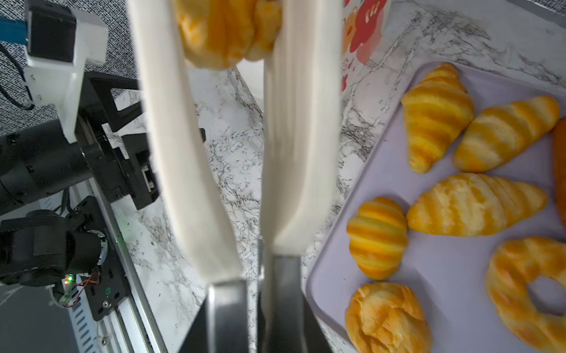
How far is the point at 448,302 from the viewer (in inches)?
13.06

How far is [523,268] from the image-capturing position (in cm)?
30.5

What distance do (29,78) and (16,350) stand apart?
52.1 cm

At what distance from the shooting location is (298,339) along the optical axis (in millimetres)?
67

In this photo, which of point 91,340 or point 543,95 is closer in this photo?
point 543,95

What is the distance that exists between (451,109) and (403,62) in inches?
4.76

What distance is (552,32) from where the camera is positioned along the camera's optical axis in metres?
0.378

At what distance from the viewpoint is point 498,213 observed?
0.302m

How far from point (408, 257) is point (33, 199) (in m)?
0.398

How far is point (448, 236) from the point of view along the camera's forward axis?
0.346 metres

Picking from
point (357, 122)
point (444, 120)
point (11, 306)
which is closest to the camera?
point (444, 120)

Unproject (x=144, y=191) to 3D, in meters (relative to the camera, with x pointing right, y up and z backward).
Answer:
(-0.123, -0.012, -0.219)

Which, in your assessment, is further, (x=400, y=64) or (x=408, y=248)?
(x=400, y=64)

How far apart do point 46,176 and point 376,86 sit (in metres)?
0.423

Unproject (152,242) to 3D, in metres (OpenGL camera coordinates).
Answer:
(-0.222, -0.103, -0.431)

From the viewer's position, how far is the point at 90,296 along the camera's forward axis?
0.422 meters

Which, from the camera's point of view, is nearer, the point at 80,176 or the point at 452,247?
the point at 80,176

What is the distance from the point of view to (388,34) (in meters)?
0.429

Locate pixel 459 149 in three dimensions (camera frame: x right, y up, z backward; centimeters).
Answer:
(21.9, 3.4, -34.6)

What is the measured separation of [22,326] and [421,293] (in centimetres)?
64.3

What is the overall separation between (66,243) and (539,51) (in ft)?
2.368

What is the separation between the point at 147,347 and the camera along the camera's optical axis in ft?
1.295

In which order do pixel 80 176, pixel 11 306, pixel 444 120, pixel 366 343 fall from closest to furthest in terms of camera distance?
pixel 80 176
pixel 366 343
pixel 444 120
pixel 11 306
